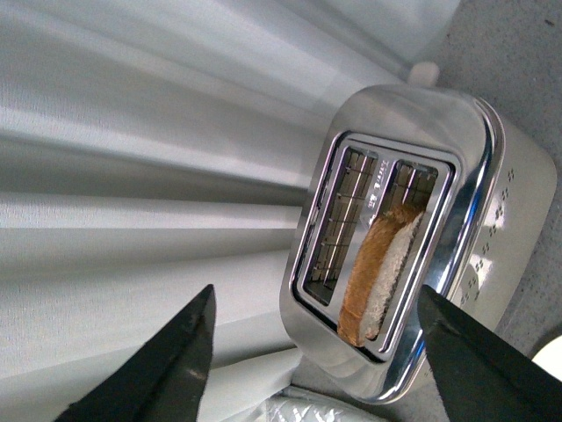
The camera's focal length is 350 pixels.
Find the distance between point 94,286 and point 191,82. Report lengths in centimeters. 21.3 cm
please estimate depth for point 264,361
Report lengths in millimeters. 550 mm
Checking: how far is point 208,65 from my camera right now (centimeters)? 33.0 cm
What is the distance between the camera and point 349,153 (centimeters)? 30.8 cm
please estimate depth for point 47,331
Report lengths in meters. 0.302 m
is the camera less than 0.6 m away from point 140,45 Yes
